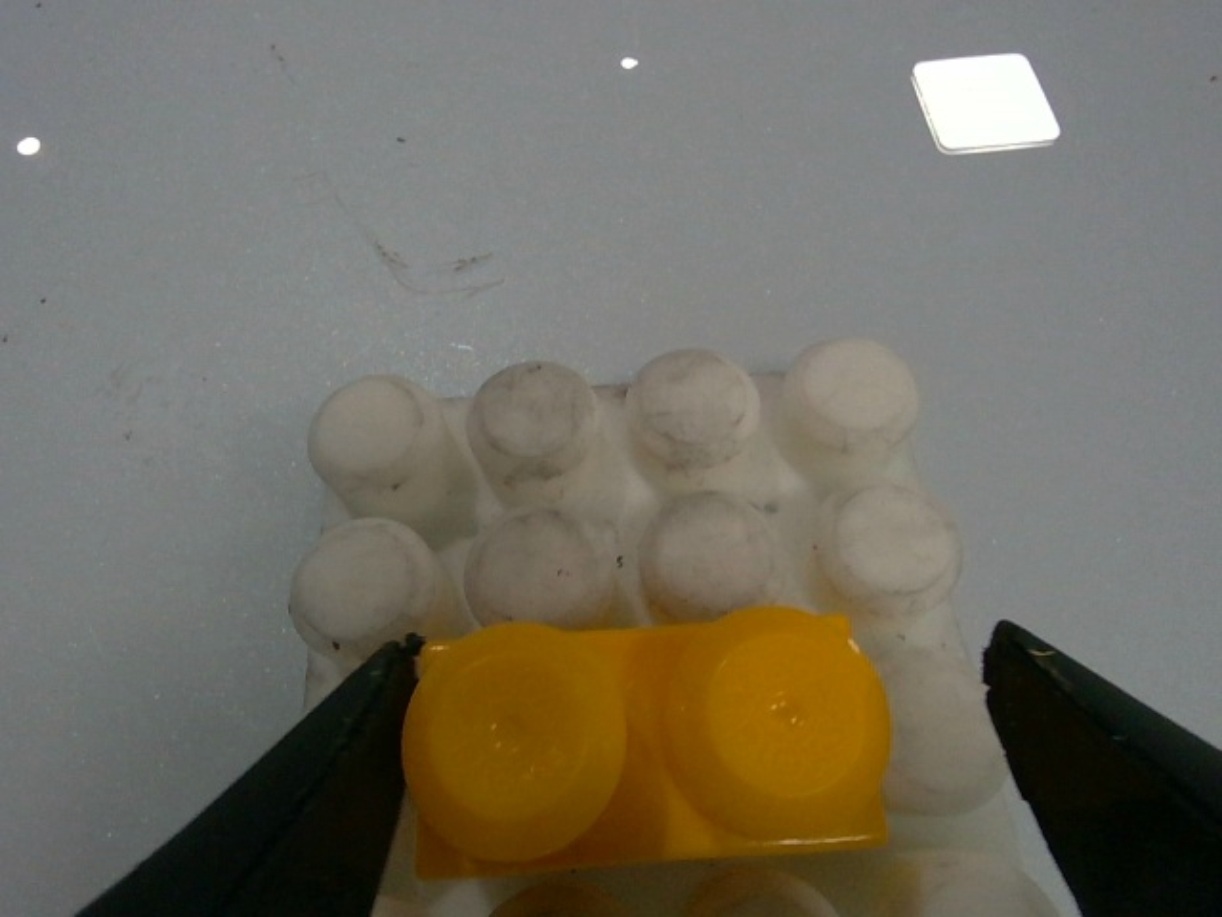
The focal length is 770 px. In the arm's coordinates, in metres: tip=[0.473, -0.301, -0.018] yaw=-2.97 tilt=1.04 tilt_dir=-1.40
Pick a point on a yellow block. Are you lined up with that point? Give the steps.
Yellow block: at (650, 734)
Where the gripper would land if lowered straight down: (677, 630)
Offset right in the picture ≈ -0.005 m
Offset up in the picture ≈ -0.014 m
Picture right, in the arm's axes = (cos(yaw), sin(yaw)) = (cos(-2.97), sin(-2.97)) = (-0.985, -0.171)
Picture up, in the arm's axes = (-sin(yaw), cos(yaw)) = (0.171, -0.985)
Move = offset right × picture right + offset up × picture up = -0.005 × (-0.985, -0.171) + (-0.014) × (0.171, -0.985) = (0.003, 0.015) m
Goal = tip + move = (0.473, -0.301) + (0.003, 0.015) = (0.476, -0.286) m
Distance to move = √(0.003² + 0.015²) = 0.015 m
Lined up (within 0.02 m)? 0.015 < 0.02, so yes
